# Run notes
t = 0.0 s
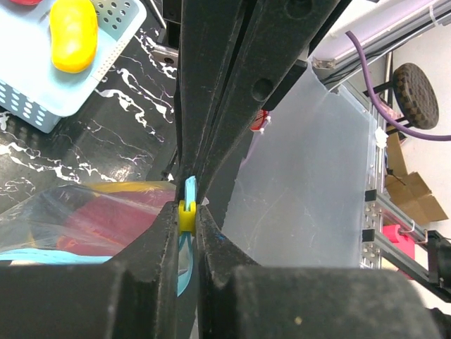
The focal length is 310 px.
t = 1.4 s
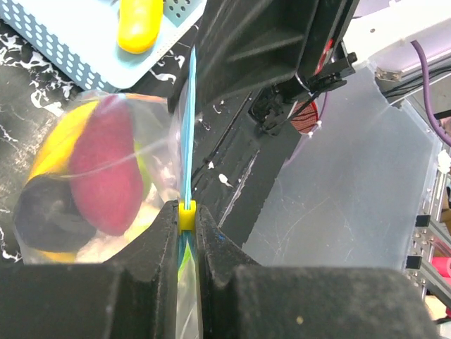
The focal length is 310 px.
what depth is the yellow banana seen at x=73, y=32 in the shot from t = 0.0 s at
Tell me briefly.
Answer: It's 36.7 centimeters away.
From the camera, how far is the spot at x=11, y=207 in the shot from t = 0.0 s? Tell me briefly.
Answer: That's 31.6 centimeters.
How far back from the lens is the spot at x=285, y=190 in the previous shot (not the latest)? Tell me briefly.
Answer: About 62.3 centimeters.
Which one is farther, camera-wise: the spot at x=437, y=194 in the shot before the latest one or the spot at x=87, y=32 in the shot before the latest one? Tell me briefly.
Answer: The farther one is the spot at x=437, y=194 in the shot before the latest one.
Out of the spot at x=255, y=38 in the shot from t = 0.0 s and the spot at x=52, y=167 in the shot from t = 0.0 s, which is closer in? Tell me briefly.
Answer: Looks like the spot at x=255, y=38 in the shot from t = 0.0 s.
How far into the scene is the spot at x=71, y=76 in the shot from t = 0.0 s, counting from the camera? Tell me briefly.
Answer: Depth: 39.1 centimeters.
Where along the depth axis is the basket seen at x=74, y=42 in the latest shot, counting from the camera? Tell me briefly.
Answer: 31.2 centimeters.
